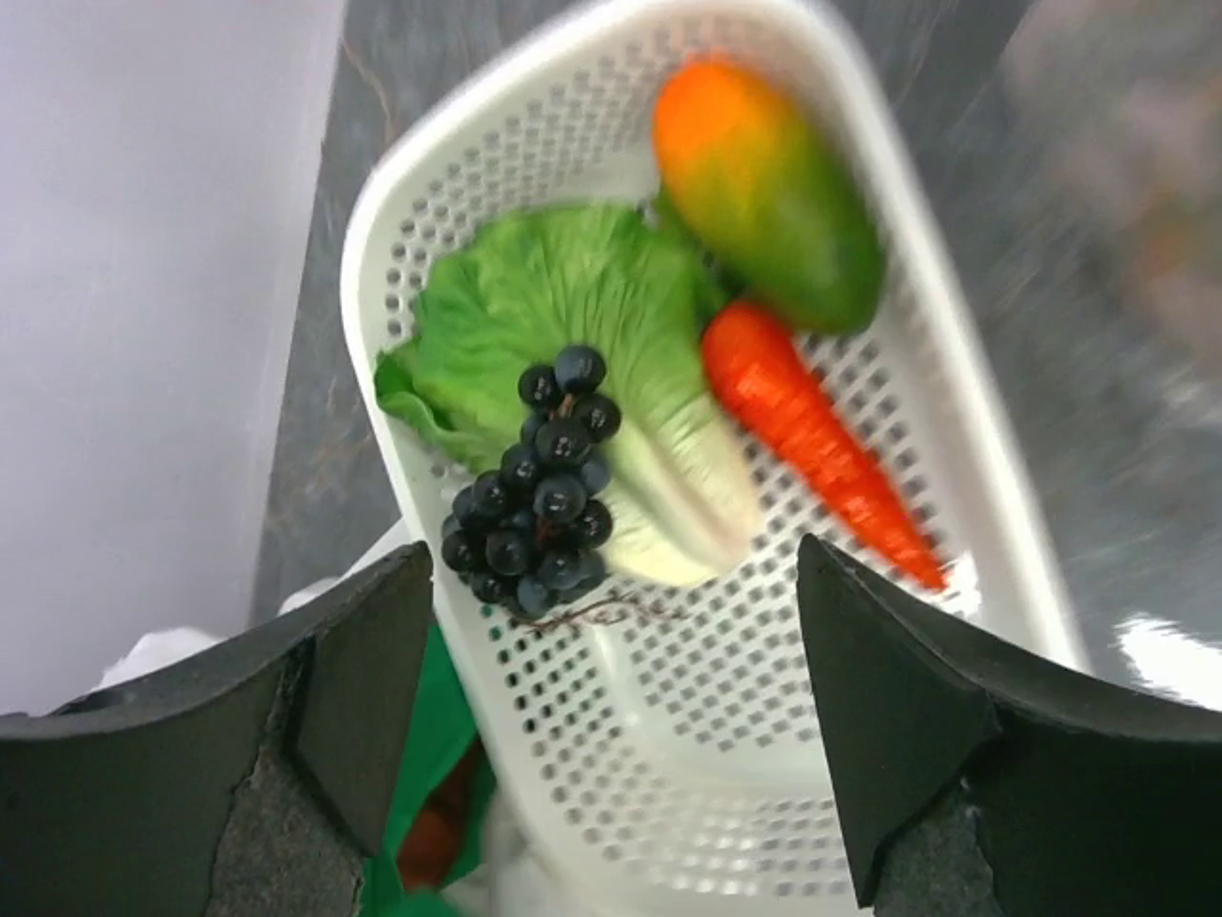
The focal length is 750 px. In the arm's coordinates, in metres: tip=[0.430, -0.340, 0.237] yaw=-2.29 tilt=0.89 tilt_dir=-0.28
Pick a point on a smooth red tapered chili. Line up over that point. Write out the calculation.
Smooth red tapered chili: pixel (812, 440)
Where the gripper would land: (822, 465)
Error right in the image ≈ -0.004 m
Error up in the image ≈ 0.010 m
Image right, in the arm's axes = (cos(yaw), sin(yaw)) = (cos(-2.29), sin(-2.29)) = (-0.659, -0.752)
Image up, in the arm's axes = (-sin(yaw), cos(yaw)) = (0.752, -0.659)
Move = error right * image right + error up * image up = -0.004 * (-0.659, -0.752) + 0.010 * (0.752, -0.659) = (0.010, -0.004) m
New position = tip + move = (0.430, -0.340) + (0.010, -0.004) = (0.440, -0.344) m
Length of the move = sqrt(0.010^2 + (-0.004)^2) = 0.011 m
Lined up to begin with (within 0.02 m)? 0.011 < 0.02, so yes
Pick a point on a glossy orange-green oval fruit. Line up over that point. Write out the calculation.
Glossy orange-green oval fruit: pixel (764, 163)
Where the gripper would land: (822, 465)
Error right in the image ≈ -0.013 m
Error up in the image ≈ 0.111 m
Image right, in the arm's axes = (cos(yaw), sin(yaw)) = (cos(-2.29), sin(-2.29)) = (-0.659, -0.752)
Image up, in the arm's axes = (-sin(yaw), cos(yaw)) = (0.752, -0.659)
Move = error right * image right + error up * image up = -0.013 * (-0.659, -0.752) + 0.111 * (0.752, -0.659) = (0.092, -0.063) m
New position = tip + move = (0.430, -0.340) + (0.092, -0.063) = (0.522, -0.403) m
Length of the move = sqrt(0.092^2 + (-0.063)^2) = 0.112 m
Lined up to begin with (within 0.02 m)? 0.112 >= 0.02, so no
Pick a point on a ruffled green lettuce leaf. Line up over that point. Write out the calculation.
Ruffled green lettuce leaf: pixel (573, 306)
Where the gripper would land: (822, 465)
Error right in the image ≈ -0.078 m
Error up in the image ≈ 0.062 m
Image right, in the arm's axes = (cos(yaw), sin(yaw)) = (cos(-2.29), sin(-2.29)) = (-0.659, -0.752)
Image up, in the arm's axes = (-sin(yaw), cos(yaw)) = (0.752, -0.659)
Move = error right * image right + error up * image up = -0.078 * (-0.659, -0.752) + 0.062 * (0.752, -0.659) = (0.098, 0.018) m
New position = tip + move = (0.430, -0.340) + (0.098, 0.018) = (0.528, -0.322) m
Length of the move = sqrt(0.098^2 + 0.018^2) = 0.100 m
Lined up to begin with (within 0.02 m)? 0.100 >= 0.02, so no
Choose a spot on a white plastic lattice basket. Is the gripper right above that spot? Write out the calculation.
White plastic lattice basket: pixel (356, 287)
Where the gripper would land: (822, 465)
Error right in the image ≈ -0.196 m
Error up in the image ≈ 0.078 m
Image right, in the arm's axes = (cos(yaw), sin(yaw)) = (cos(-2.29), sin(-2.29)) = (-0.659, -0.752)
Image up, in the arm's axes = (-sin(yaw), cos(yaw)) = (0.752, -0.659)
Move = error right * image right + error up * image up = -0.196 * (-0.659, -0.752) + 0.078 * (0.752, -0.659) = (0.188, 0.096) m
New position = tip + move = (0.430, -0.340) + (0.188, 0.096) = (0.618, -0.244) m
Length of the move = sqrt(0.188^2 + 0.096^2) = 0.211 m
Lined up (within 0.02 m)? 0.211 >= 0.02, so no
